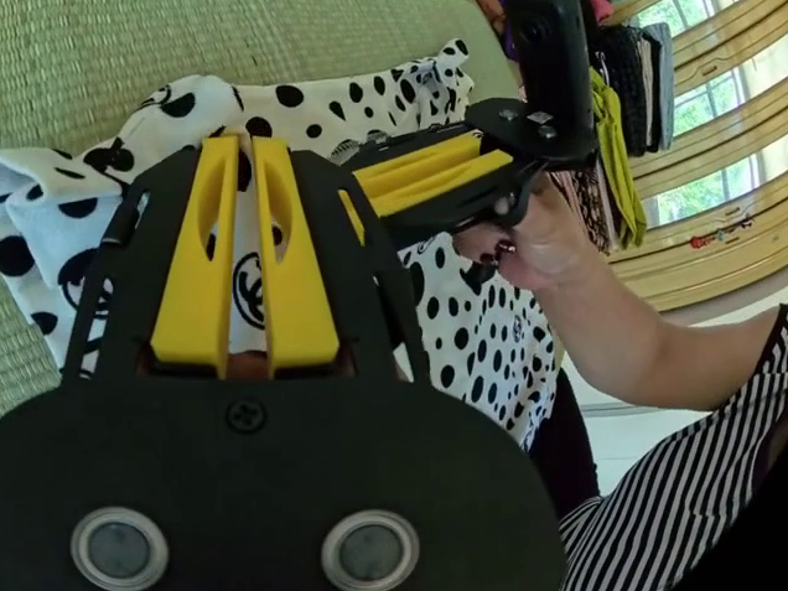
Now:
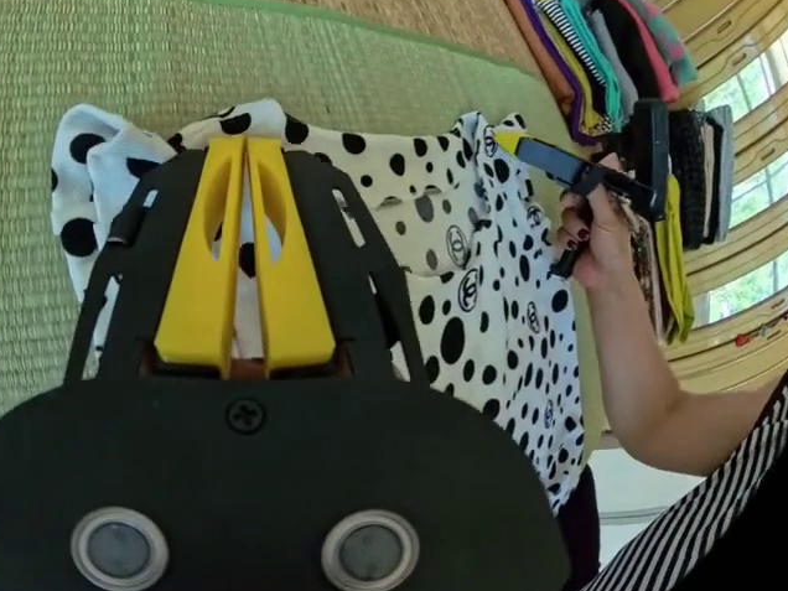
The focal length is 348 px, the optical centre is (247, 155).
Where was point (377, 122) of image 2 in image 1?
[309, 66]
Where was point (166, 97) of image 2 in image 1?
[73, 80]
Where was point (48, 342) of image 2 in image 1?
[10, 374]
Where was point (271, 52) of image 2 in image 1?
[185, 7]
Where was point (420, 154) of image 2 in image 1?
[357, 98]
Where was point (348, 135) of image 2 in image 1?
[282, 88]
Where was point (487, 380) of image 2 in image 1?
[453, 312]
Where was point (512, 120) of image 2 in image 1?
[452, 47]
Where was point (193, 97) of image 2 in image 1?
[103, 74]
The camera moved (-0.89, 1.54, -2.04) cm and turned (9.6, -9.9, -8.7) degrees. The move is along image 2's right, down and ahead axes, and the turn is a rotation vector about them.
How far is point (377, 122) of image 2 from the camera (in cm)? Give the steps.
Match in image 1: (309, 66)
Lens distortion: small
Without the rotation = (309, 66) rotated by (-9.6, 9.9, 8.7) degrees = (380, 138)
Parallax in y = 138 - 122 = 16 px
Pixels from centre = 138 - 155 = -17 px
Depth = (focal length * move down - pixels from centre * move ahead) / parallax = (348 * 1.54 - (-17) * (-2.04)) / 16 = (535.92 - 34.68) / 16 = 501.24 / 16 = 31.3 cm
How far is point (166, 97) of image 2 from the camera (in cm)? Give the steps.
Match in image 1: (73, 80)
Lens distortion: too large to triangulate
Depth: about 22.7 cm
